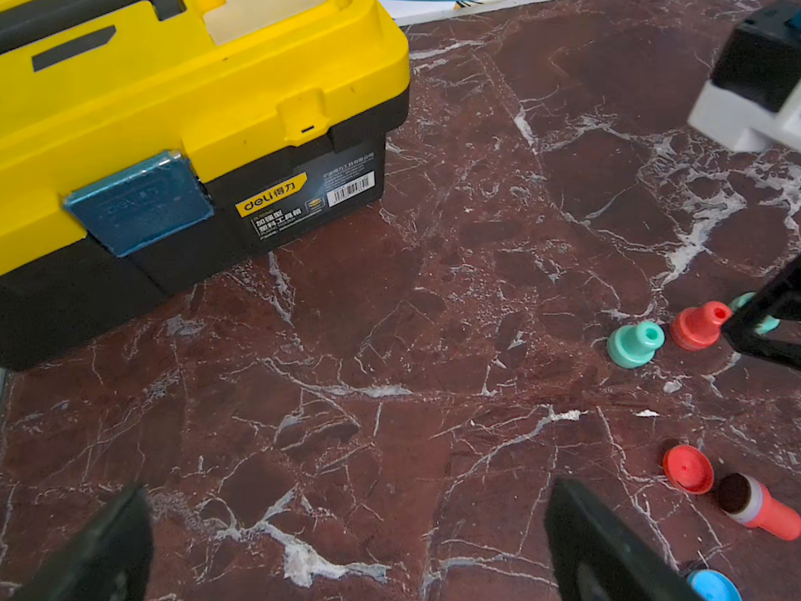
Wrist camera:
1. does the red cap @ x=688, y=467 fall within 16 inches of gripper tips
yes
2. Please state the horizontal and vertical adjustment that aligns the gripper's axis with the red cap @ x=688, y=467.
right by 8.7 inches, down by 6.7 inches
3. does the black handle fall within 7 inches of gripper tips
no
